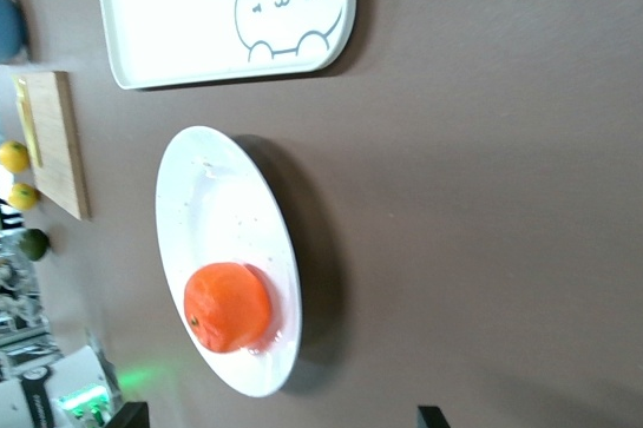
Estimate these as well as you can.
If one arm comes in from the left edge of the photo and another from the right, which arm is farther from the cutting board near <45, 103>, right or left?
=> Right.
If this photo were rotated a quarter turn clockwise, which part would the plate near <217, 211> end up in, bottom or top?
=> Top.
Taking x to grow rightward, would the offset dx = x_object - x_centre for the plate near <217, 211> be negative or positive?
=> Negative.
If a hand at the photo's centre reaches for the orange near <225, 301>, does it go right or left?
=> Left.
